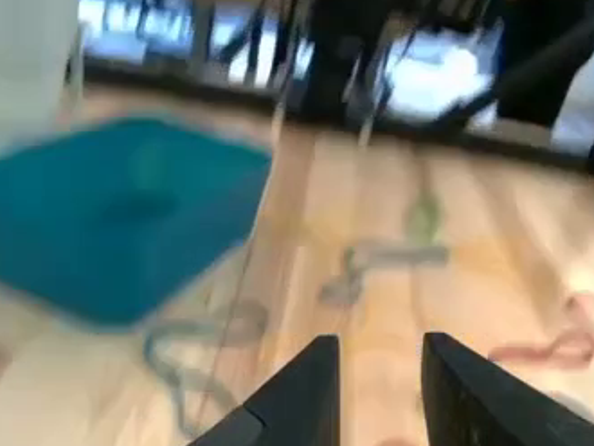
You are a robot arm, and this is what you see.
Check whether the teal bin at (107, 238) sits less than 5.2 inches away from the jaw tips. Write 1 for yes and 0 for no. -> 0
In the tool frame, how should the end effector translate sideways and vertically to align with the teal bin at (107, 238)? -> left: 5.0 inches, then down: 1.4 inches
